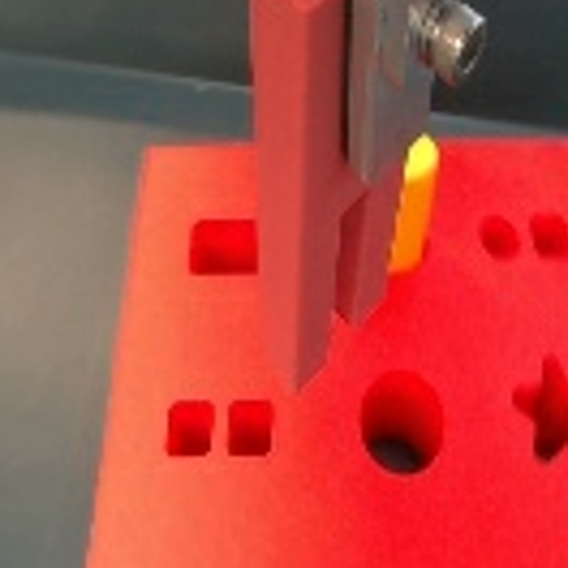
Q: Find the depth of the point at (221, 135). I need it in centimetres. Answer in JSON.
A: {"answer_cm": 41.4}
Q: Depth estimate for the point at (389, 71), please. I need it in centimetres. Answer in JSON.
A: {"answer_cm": 12.1}
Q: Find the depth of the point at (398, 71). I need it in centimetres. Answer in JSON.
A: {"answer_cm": 12.0}
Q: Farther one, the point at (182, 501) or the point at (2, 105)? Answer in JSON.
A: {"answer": "point at (2, 105)"}
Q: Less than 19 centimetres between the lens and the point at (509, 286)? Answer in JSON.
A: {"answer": false}
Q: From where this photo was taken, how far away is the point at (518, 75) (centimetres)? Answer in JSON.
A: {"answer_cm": 39.5}
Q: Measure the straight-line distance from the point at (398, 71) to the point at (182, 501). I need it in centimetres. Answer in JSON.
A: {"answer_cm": 18.5}
